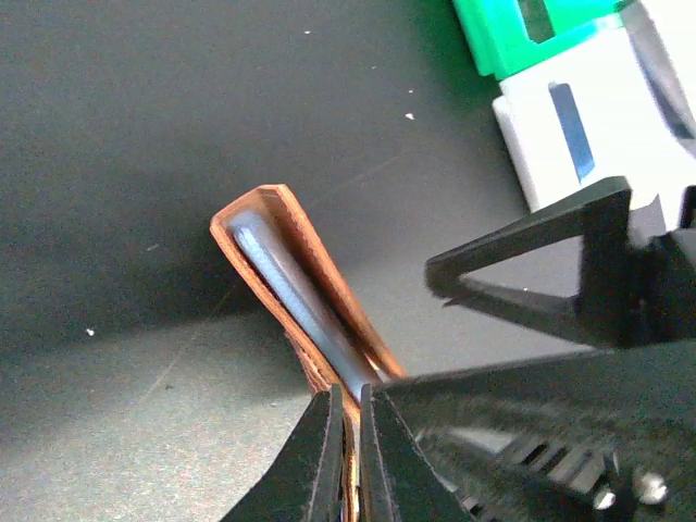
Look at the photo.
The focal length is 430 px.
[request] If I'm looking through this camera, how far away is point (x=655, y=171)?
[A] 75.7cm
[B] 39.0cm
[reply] [B] 39.0cm
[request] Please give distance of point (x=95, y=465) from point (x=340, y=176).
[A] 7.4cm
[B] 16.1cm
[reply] [B] 16.1cm
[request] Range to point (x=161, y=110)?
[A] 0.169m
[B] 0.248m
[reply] [A] 0.169m
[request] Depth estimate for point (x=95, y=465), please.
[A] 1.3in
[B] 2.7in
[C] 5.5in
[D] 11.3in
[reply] [C] 5.5in
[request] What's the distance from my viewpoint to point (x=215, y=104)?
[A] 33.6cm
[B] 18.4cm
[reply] [B] 18.4cm
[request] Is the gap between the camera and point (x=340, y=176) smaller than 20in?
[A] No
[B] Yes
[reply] [B] Yes
